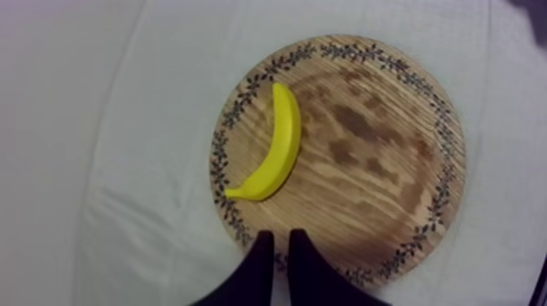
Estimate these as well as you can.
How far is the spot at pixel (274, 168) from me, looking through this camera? About 41.6 centimeters
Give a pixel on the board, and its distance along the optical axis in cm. (375, 163), 38.7 centimeters
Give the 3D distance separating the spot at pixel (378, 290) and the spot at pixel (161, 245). About 35.4 centimeters
